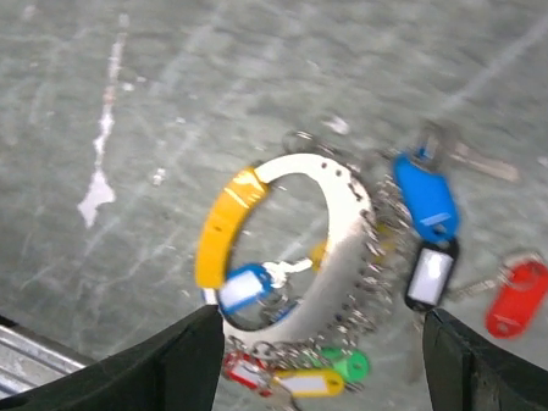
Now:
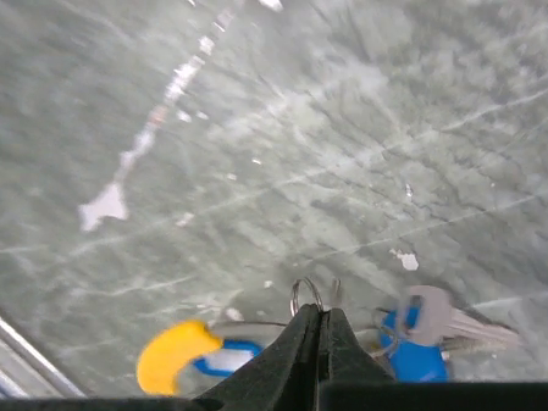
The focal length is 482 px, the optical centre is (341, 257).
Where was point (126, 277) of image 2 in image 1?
[133, 253]
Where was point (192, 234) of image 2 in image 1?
[170, 186]
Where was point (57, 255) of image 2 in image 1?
[75, 261]
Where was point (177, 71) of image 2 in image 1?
[111, 51]
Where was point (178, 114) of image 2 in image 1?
[123, 86]
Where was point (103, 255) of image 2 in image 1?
[109, 242]
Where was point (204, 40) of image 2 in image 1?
[121, 17]
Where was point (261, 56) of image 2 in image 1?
[165, 9]
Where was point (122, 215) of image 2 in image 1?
[111, 197]
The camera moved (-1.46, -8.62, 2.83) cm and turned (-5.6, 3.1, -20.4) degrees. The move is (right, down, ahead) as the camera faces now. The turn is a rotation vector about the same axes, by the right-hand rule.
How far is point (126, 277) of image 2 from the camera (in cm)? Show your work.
Match in image 1: (133, 253)
Lens distortion: small
Without the rotation = (133, 253) rotated by (5.6, -3.1, 20.4) degrees = (122, 126)
Parallax in y = 126 - 277 = -151 px
Pixels from centre = 126 - 257 = -131 px
Depth = (focal length * move down - pixels from centre * move ahead) / parallax = (482 * (-8.62) - (-131) * 2.83) / (-151) = (-4154.84 - (-370.73)) / (-151) = -3784.11 / (-151) = 25.1 cm
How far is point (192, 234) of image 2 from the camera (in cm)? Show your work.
Match in image 1: (170, 186)
Lens distortion: small
Without the rotation = (170, 186) rotated by (5.6, -3.1, 20.4) degrees = (182, 73)
Parallax in y = 73 - 234 = -161 px
Pixels from centre = 73 - 257 = -184 px
Depth = (focal length * move down - pixels from centre * move ahead) / parallax = (482 * (-8.62) - (-184) * 2.83) / (-161) = (-4154.84 - (-520.72)) / (-161) = -3634.12 / (-161) = 22.6 cm
